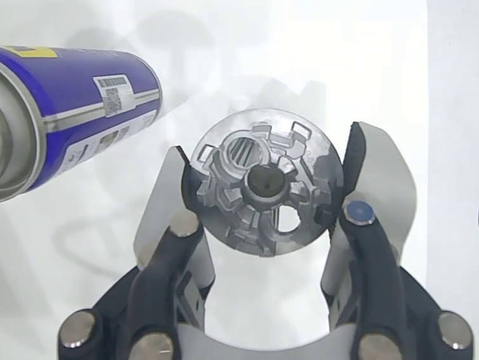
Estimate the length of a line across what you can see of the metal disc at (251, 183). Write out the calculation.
Physical span: about 5.2 cm
Endpoints: (192, 188), (342, 177)
Span in pixels = sqrt((342 - 192)^2 + (188 - 177)^2) = 150 px
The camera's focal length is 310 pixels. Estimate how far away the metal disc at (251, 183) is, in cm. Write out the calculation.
Distance from the camera = focal length * physical span / span in pixels = 310 * 5.2 / 150 = 10.7 cm
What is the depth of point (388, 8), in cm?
15.7
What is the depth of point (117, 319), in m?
0.075
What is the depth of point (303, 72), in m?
0.167
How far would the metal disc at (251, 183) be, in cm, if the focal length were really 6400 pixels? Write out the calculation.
Distance from the camera = focal length * physical span / span in pixels = 6400 * 5.2 / 150 = 221.9 cm
